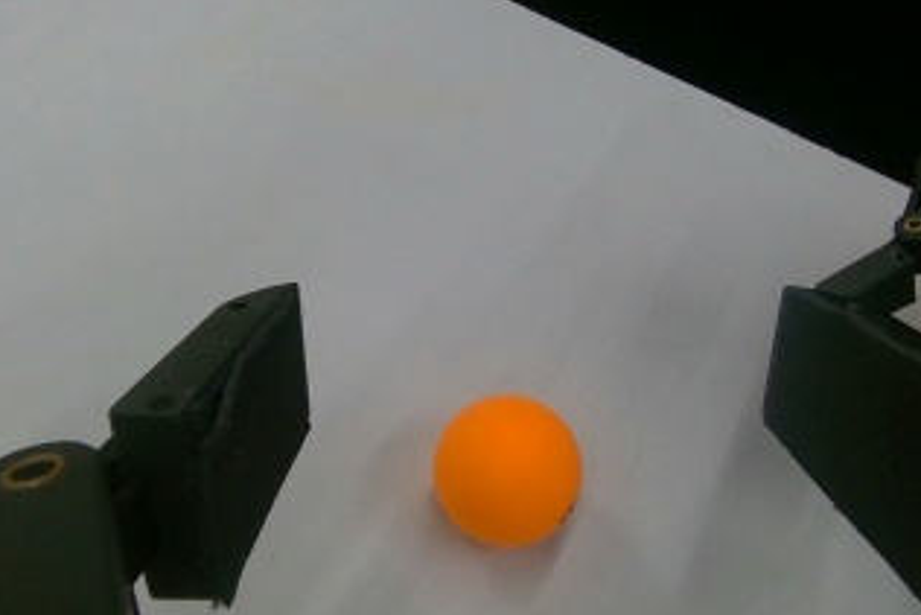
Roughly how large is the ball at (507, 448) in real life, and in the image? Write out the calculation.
True span ~ 4.0 cm
Edge pixels: (507, 394), (507, 549)
Span in pixels = 549 - 394 = 155 px
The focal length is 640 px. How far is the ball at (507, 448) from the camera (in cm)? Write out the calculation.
Depth = focal length * true span / span in pixels = 640 * 4.0 / 155 = 16.5 cm
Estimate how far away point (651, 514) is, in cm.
19.5
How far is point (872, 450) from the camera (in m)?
0.08
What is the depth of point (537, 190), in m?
0.27
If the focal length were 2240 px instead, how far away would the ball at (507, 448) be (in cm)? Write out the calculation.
Depth = focal length * true span / span in pixels = 2240 * 4.0 / 155 = 57.8 cm
